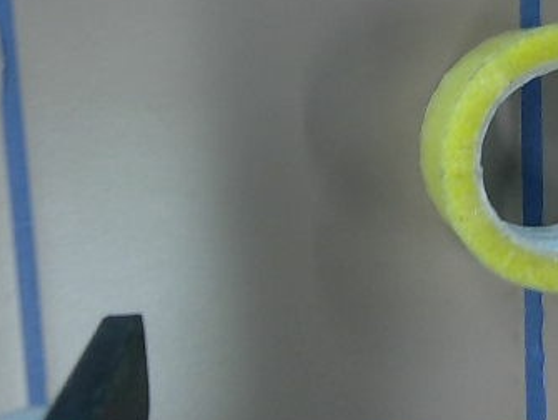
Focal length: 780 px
Operator: Distance, the point at <340, 415> to the point at <545, 140>?
A. 75 mm
B. 164 mm
Robot: B.
Operator: distance from camera to the point at <140, 267>?
A. 374 mm
B. 735 mm
Robot: A.
Operator: Is the point at <388, 259> less than 700 mm away from where the picture was taken?
A. Yes
B. No
Robot: A.
Operator: Range to the point at <340, 415>?
A. 386 mm
B. 115 mm
C. 211 mm
Robot: A.
Operator: How far off is the point at <144, 305> from whoever took this picture?
A. 378 mm
B. 202 mm
Robot: A.
